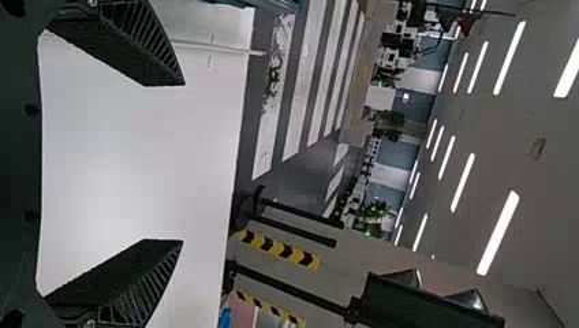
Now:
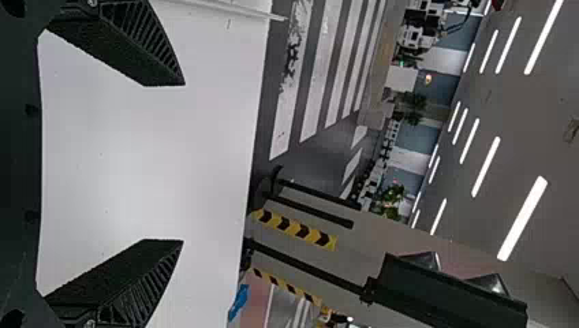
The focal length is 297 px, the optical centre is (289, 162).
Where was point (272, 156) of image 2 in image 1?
[255, 176]
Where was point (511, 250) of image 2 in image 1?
[489, 265]
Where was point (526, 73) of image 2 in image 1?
[494, 93]
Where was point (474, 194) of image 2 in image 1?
[453, 210]
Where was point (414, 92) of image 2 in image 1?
[393, 110]
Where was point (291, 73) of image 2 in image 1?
[273, 94]
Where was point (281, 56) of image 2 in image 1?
[263, 79]
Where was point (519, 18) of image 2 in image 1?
[486, 42]
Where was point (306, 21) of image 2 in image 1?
[287, 44]
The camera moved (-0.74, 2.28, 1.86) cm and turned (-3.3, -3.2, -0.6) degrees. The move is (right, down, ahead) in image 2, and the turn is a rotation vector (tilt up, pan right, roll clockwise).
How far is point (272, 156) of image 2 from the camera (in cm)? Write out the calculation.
Same point in image 1: (255, 176)
Lens distortion: small
With the camera's turn undone = (255, 176) rotated by (3.3, 3.2, 0.6) degrees = (272, 159)
Parallax in y = 159 - 156 = 3 px, too small to triangulate
Depth by eye ~ 280.0 cm
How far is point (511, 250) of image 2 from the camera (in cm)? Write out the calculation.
Same point in image 1: (489, 265)
Lens distortion: small
With the camera's turn undone = (489, 265) rotated by (3.3, 3.2, 0.6) degrees = (509, 252)
Parallax in x = 509 - 511 = -2 px, too small to triangulate
Depth by eye ~ 361.5 cm
